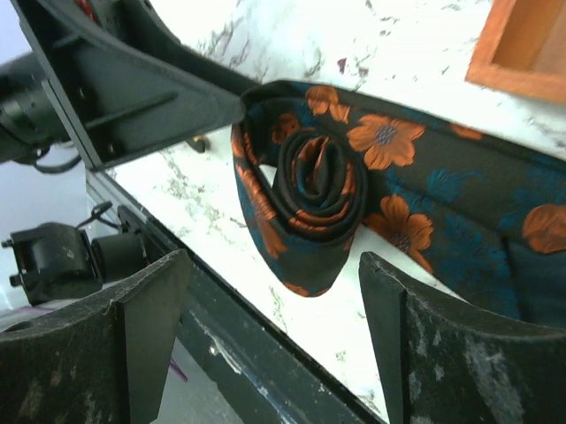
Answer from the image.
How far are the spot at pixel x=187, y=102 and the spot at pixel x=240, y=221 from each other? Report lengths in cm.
14.9
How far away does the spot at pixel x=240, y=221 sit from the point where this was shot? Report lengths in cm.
31.2
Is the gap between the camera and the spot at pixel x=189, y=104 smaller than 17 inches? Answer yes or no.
yes
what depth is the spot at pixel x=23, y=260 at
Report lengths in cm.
36.3
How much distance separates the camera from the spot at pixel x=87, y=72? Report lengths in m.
0.174
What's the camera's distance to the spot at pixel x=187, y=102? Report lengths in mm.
178
